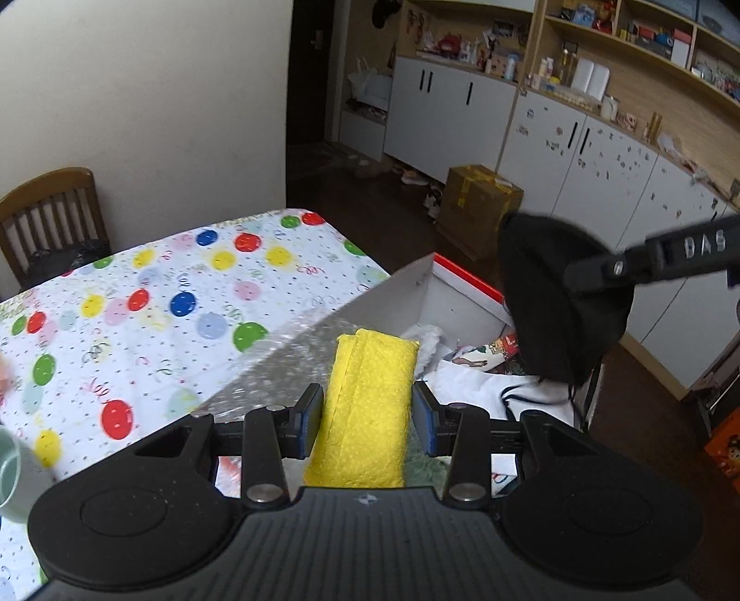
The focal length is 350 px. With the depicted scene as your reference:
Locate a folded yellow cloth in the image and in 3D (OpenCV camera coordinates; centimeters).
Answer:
(366, 407), at (0.0, 4.0, 13.3)

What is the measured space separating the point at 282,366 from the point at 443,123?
208.8cm

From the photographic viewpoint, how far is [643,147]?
1028mm

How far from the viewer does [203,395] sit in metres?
0.311

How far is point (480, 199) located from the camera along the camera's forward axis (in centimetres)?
160.0

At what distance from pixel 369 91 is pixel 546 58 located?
147.1 cm

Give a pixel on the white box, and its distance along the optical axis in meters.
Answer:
[416,287], 0.354 meters

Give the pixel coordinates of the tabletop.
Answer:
[153, 296]

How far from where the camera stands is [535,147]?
148.5cm

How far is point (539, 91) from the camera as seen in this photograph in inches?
53.09

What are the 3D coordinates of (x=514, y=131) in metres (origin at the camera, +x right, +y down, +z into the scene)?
(0.775, -0.926, 1.543)

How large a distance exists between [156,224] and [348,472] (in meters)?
1.228

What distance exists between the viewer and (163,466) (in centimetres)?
5.7

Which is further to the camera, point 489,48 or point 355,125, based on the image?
point 355,125

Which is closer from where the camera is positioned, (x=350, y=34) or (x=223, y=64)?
(x=223, y=64)

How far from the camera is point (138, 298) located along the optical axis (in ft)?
1.274

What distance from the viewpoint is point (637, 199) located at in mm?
1154

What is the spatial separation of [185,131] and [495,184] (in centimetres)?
143.4

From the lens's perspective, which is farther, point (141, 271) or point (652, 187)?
point (652, 187)

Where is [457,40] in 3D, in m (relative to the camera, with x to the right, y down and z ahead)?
(0.618, -1.823, 1.791)
